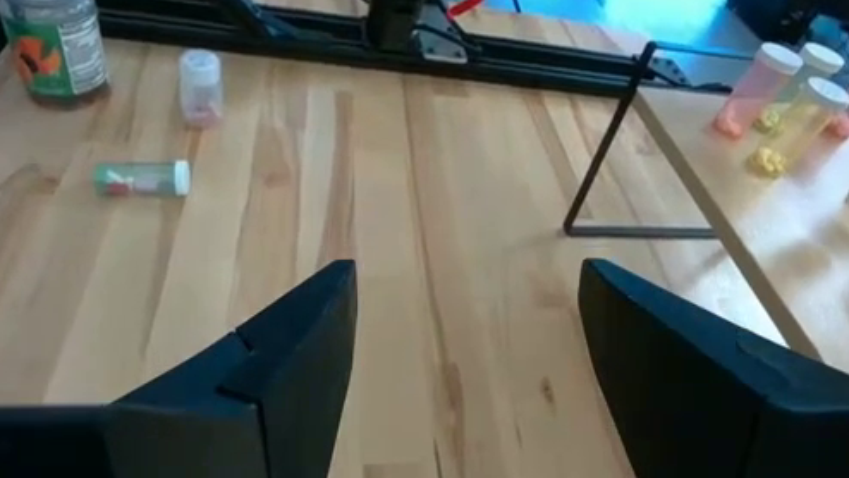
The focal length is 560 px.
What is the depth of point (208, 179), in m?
0.446
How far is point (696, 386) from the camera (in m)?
0.070
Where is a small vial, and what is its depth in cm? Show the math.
Position in the image: (200, 83)
Edge pixels: (201, 50), (201, 126)
Size in the image = 126 - 50 = 76 px
Actual size ≈ 6.5 cm
Depth = focal length × actual size / size in the image = 560 × 6.5 / 76 = 47.9 cm
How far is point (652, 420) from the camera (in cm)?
8.1
